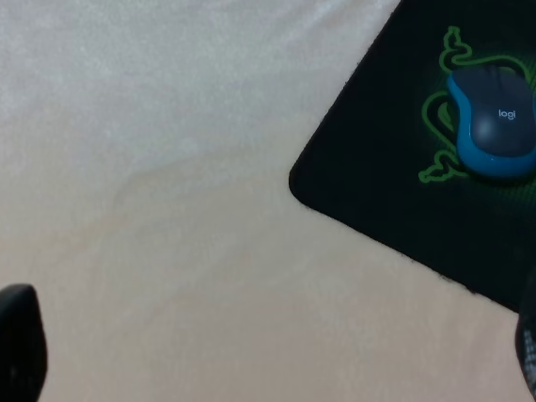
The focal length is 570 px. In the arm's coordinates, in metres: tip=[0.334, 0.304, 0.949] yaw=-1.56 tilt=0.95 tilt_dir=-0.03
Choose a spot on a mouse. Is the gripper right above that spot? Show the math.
Mouse: at (492, 109)
Where the gripper would land: below the picture
Gap right in the picture ≈ 0.160 m
Gap up in the picture ≈ 0.195 m
Picture right, in the arm's axes = (cos(yaw), sin(yaw)) = (cos(-1.56), sin(-1.56)) = (0.011, -1.000)
Picture up, in the arm's axes = (-sin(yaw), cos(yaw)) = (1.000, 0.011)
Move = gap right × picture right + gap up × picture up = 0.160 × (0.011, -1.000) + 0.195 × (1.000, 0.011) = (0.197, -0.158) m
Goal = tip + move = (0.334, 0.304) + (0.197, -0.158) = (0.531, 0.146) m
Distance to move = √(0.197² + (-0.158)²) = 0.253 m
Lined up (within 0.02 m)? 0.253 ≥ 0.02, so no
